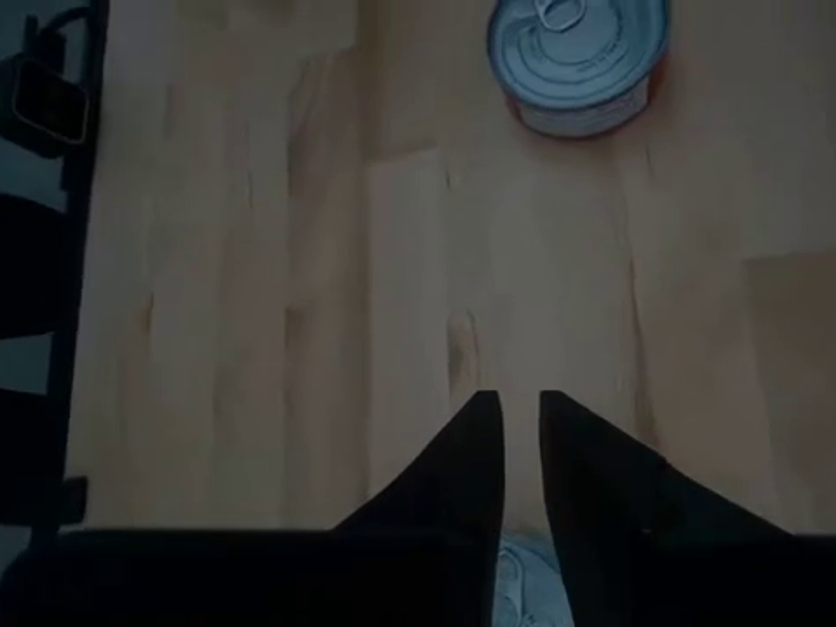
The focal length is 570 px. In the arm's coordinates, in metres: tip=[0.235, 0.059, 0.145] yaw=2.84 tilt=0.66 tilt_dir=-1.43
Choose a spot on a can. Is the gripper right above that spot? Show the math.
Can: at (577, 51)
Where the gripper would land: (597, 432)
Gap right in the picture: about 0.002 m
Gap up in the picture: about 0.171 m
Picture right, in the arm's axes = (cos(yaw), sin(yaw)) = (cos(2.84), sin(2.84)) = (-0.955, 0.297)
Picture up, in the arm's axes = (-sin(yaw), cos(yaw)) = (-0.297, -0.955)
Move = gap right * picture right + gap up * picture up = 0.002 * (-0.955, 0.297) + 0.171 * (-0.297, -0.955) = (-0.053, -0.163) m
Target = tip + move = (0.235, 0.059) + (-0.053, -0.163) = (0.182, -0.104) m
Length of the move = sqrt((-0.053)^2 + (-0.163)^2) = 0.171 m
Lined up (within 0.02 m)? 0.171 >= 0.02, so no
